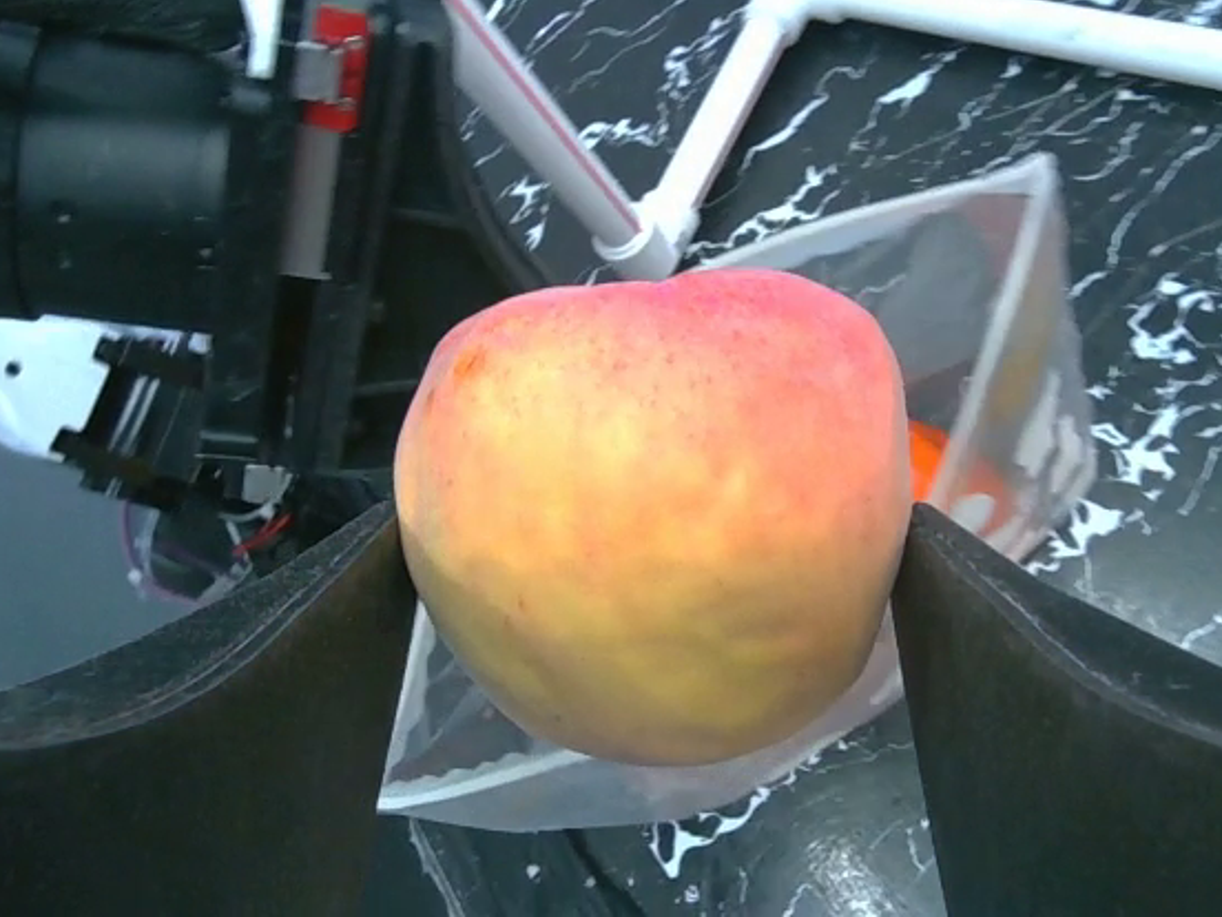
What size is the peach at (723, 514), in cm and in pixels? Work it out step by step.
Physical span: about 6.7 cm
Edge pixels: (407, 551), (910, 493)
Span in pixels = sqrt((910 - 407)^2 + (551 - 493)^2) = 506 px
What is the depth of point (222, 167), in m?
0.169
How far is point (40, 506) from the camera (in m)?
0.662
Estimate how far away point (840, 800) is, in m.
0.405
